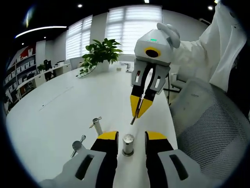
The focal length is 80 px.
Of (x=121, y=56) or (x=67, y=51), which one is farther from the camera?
(x=67, y=51)

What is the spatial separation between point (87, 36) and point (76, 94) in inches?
123.30

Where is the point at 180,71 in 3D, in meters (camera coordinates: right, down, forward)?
(1.295, -0.618, 1.784)

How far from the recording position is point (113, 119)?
25.1 centimetres

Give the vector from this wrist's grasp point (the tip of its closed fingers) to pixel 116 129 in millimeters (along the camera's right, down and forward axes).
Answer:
(-42, 36, 99)

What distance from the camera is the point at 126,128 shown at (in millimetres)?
222

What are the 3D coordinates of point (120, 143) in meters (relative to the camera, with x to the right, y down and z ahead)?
(-0.024, 0.116, 0.178)

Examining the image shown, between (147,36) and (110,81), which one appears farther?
(110,81)

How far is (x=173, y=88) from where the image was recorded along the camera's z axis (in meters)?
2.26

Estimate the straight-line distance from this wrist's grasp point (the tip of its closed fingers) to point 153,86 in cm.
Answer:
10.3

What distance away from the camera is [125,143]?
0.12 metres

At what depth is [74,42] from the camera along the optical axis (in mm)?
2407

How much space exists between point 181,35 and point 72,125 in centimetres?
272.9

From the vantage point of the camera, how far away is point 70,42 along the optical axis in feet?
7.92

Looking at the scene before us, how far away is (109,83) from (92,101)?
0.21m

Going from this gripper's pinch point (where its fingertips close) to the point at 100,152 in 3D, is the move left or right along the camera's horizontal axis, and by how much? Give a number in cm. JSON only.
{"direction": "left", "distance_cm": 3.0}

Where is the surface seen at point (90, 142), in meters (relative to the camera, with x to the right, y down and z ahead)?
(-0.099, 0.117, 0.167)

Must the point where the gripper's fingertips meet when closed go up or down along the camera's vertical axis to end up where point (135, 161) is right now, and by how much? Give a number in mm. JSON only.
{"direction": "down", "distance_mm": 82}

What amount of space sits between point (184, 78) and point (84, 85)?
213.8 cm

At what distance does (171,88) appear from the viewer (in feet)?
7.43

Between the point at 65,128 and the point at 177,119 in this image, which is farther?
the point at 177,119

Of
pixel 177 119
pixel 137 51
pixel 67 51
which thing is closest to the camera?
pixel 137 51

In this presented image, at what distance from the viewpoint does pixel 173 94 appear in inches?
85.04

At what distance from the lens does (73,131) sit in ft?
0.60

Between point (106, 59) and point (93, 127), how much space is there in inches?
27.17

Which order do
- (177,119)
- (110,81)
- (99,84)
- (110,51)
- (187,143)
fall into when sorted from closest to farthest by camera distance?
(187,143) < (177,119) < (99,84) < (110,81) < (110,51)

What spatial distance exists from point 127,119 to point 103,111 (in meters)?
0.09
